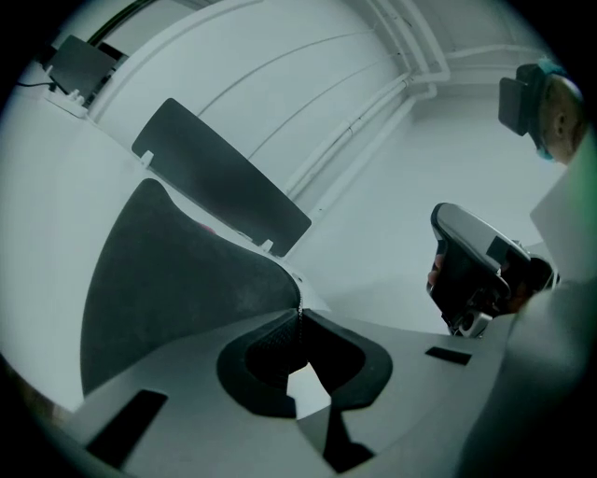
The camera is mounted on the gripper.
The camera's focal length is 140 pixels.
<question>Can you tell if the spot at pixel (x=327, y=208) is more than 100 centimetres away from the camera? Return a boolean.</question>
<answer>false</answer>
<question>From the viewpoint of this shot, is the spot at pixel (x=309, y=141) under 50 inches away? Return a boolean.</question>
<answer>true</answer>
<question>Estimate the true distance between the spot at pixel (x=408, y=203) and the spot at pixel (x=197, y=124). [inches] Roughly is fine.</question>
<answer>41 inches</answer>
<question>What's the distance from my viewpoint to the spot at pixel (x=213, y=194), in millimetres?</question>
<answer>472 millimetres</answer>
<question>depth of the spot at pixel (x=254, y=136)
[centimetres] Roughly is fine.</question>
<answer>54 centimetres</answer>
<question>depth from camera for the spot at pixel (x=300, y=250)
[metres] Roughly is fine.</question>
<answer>0.85 metres</answer>
